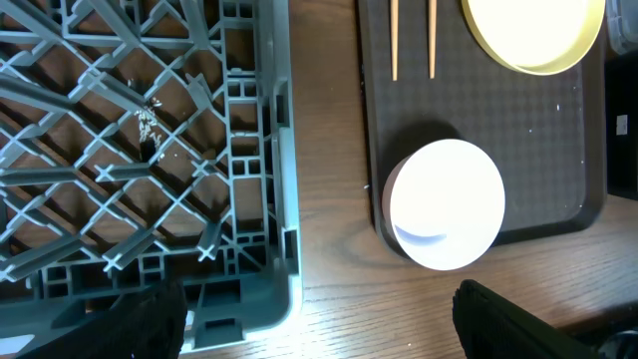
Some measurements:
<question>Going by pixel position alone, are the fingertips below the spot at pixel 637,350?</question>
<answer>nope</answer>
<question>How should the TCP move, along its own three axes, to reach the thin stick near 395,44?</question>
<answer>right: 7.3 centimeters / up: 5.2 centimeters / forward: 27.6 centimeters</answer>
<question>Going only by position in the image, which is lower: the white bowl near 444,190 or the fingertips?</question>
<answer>the fingertips</answer>
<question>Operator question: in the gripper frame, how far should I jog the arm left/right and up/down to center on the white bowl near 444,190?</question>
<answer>right: 12.8 centimeters / down: 8.6 centimeters</answer>
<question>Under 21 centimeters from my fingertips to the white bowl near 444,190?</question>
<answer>nope</answer>
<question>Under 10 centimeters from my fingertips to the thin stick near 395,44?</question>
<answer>nope</answer>
